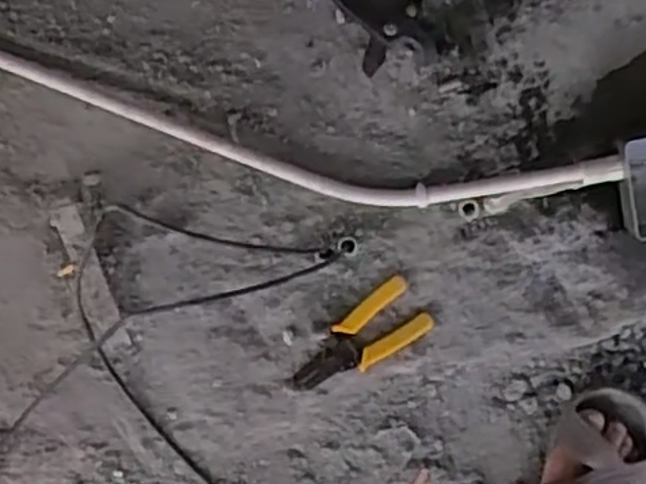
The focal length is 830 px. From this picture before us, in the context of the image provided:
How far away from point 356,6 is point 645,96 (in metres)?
0.31

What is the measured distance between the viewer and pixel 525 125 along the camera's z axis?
84.7 cm

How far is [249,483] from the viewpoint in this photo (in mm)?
896

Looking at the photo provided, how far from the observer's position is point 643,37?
834 mm

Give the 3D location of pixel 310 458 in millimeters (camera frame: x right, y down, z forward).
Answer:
(-13, 231, 892)

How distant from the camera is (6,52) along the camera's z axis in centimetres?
84.8

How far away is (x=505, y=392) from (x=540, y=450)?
0.245 ft

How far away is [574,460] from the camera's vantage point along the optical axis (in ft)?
2.76

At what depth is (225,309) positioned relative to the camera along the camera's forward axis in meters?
0.88

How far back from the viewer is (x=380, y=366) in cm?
86.9

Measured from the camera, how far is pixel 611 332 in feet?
2.81

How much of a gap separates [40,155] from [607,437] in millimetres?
646

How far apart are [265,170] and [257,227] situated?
6.1 centimetres

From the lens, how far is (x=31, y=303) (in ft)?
2.86

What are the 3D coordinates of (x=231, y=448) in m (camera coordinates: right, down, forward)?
(-0.096, 0.218, 0.888)

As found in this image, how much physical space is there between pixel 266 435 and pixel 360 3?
0.46 m

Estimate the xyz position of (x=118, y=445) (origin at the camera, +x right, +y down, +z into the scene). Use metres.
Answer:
(-0.214, 0.214, 0.890)

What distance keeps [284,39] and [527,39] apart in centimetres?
24.6
